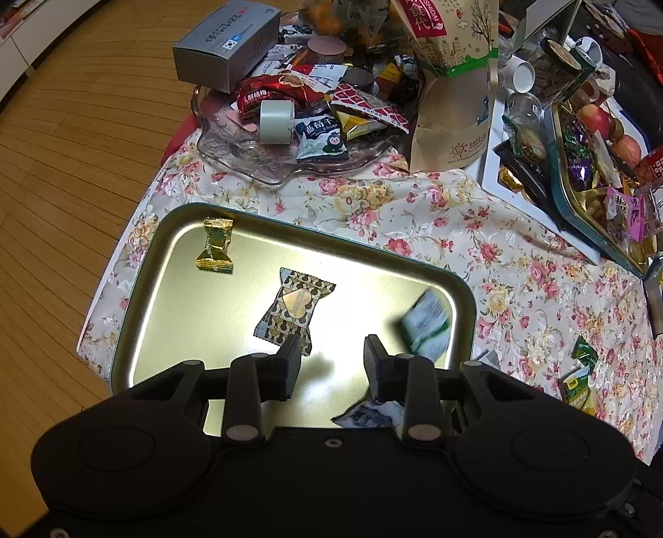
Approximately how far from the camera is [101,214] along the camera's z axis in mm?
609

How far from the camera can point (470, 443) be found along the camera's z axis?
5.3 centimetres

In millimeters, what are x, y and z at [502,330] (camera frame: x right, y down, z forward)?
(183, 66, 299)

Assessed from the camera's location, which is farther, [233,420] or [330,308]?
[330,308]

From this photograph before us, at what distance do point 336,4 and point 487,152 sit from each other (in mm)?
265

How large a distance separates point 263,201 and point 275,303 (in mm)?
105

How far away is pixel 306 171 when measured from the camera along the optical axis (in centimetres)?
28.7

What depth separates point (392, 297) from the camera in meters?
0.290

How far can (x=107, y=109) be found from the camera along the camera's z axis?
2.186 feet

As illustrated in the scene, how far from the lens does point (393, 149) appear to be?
1.042ft

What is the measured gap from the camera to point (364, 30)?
301mm

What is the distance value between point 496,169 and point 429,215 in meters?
0.126

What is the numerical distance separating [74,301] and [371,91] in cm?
78.6

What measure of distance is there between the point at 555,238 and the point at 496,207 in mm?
111

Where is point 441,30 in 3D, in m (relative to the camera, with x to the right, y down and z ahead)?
(0.092, -0.206, 0.194)

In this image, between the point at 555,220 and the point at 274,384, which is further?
the point at 555,220

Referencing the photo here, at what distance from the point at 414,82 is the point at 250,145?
225 millimetres

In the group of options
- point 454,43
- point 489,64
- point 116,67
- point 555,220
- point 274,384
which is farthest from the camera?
point 116,67

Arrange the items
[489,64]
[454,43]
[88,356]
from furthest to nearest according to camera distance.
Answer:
[489,64], [88,356], [454,43]

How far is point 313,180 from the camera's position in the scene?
0.287 meters

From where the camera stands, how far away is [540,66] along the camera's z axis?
1.076 ft

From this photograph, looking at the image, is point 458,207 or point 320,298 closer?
point 320,298

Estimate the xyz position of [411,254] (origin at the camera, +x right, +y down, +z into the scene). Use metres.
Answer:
(0.078, -0.016, 0.307)
